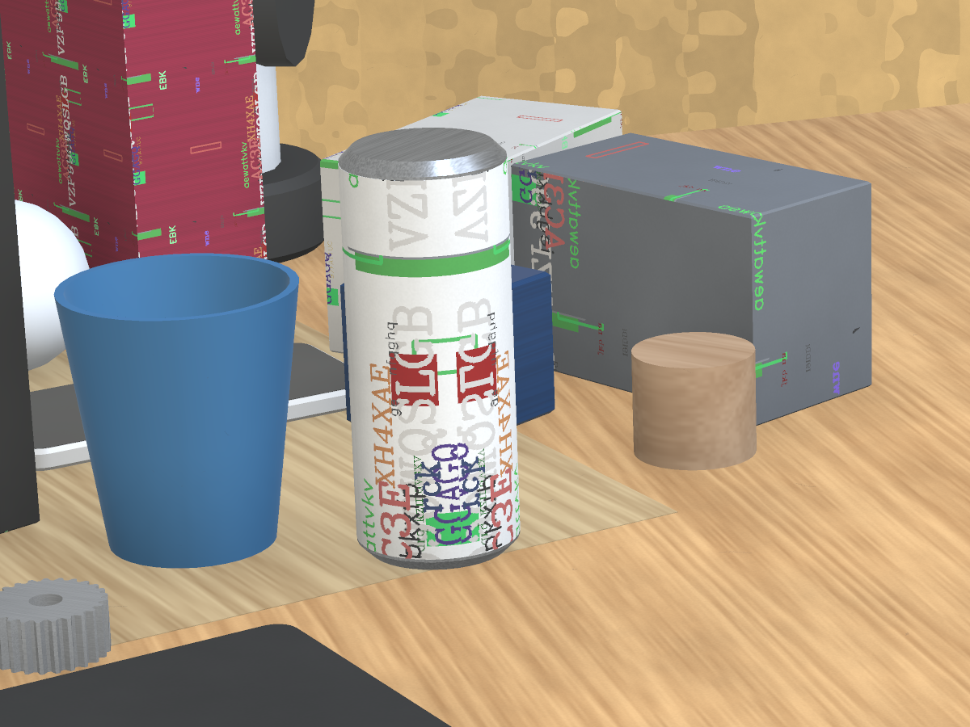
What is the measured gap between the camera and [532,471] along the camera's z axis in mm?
1198

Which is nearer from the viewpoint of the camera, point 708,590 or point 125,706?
point 125,706

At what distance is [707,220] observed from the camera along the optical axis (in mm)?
1229

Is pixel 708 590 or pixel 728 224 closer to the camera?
pixel 708 590

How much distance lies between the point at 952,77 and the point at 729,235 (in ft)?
9.734

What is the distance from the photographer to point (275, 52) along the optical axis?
4.741 ft

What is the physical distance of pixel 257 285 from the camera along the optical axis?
114.6cm

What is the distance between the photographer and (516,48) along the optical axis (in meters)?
4.253

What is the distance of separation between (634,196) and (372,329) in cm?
19.4

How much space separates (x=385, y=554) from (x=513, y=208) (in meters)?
0.231

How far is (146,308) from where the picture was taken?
3.786 feet

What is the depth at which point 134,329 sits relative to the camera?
1085mm

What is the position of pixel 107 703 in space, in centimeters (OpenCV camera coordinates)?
(-10.7, 9.6, 98.3)

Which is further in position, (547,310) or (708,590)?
(547,310)

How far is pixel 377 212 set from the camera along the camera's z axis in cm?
107.4

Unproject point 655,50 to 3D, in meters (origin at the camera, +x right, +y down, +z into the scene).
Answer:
(0.207, -0.379, 4.212)

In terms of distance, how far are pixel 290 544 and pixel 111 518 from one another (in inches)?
2.33

